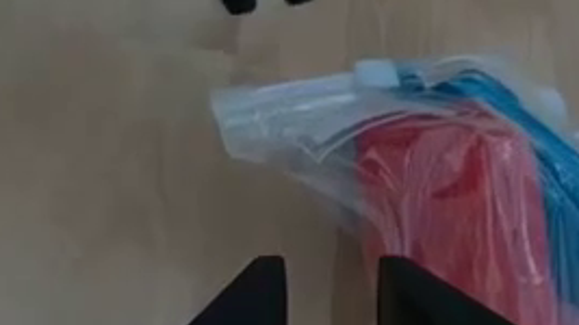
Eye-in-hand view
In terms of distance to the camera, between the spot at (x=289, y=261) and the spot at (x=465, y=16) the larger belongs to the spot at (x=465, y=16).
The scene depth at the spot at (x=445, y=42) is 0.287 metres.
Between the spot at (x=24, y=63) and the spot at (x=129, y=300), the one lying at greater depth is the spot at (x=24, y=63).
The spot at (x=339, y=66) is at a depth of 0.273 metres.
The spot at (x=272, y=16) sits 0.279 metres from the camera.
As the crow flies, the spot at (x=289, y=261) to the spot at (x=129, y=300) is 0.052 metres.
